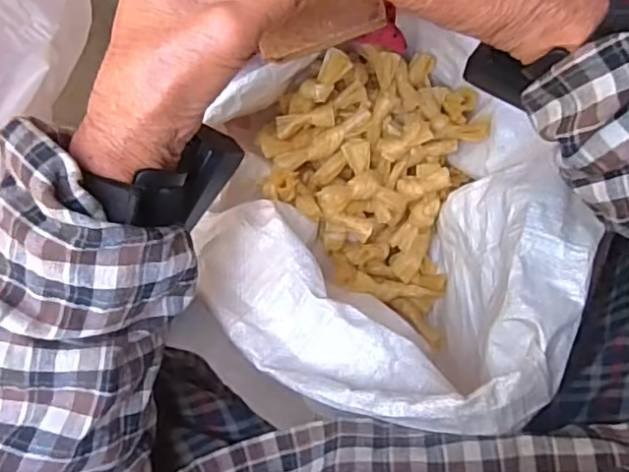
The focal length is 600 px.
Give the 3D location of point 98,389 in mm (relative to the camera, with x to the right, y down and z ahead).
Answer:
(-88, 62, 250)

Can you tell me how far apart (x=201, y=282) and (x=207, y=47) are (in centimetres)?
21.5

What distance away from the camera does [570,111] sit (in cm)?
24.9

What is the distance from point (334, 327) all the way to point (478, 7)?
0.21 m

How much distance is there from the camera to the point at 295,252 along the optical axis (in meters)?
0.40

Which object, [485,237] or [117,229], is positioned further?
[485,237]

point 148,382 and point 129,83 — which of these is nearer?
point 129,83

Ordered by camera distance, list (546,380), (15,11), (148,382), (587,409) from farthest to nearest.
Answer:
(15,11), (587,409), (546,380), (148,382)

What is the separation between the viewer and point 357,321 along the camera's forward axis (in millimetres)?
381

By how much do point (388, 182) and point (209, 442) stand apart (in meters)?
0.24

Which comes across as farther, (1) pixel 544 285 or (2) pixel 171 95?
(1) pixel 544 285

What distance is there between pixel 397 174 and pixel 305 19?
0.558 ft

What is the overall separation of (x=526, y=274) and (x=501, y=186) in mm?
70

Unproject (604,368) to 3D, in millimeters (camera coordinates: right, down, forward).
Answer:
(170, 76, 357)

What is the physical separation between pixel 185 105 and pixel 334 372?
0.21m

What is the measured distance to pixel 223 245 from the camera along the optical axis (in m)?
0.41

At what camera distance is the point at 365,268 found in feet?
1.66

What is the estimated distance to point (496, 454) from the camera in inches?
12.67

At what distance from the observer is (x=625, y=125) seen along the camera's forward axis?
0.24 meters

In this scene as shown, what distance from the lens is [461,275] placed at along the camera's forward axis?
449mm

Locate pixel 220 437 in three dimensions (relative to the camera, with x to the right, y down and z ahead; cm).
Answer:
(-5.6, 11.9, 37.0)

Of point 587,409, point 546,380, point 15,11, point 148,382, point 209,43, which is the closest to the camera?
point 209,43

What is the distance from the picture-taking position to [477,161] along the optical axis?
1.511 feet
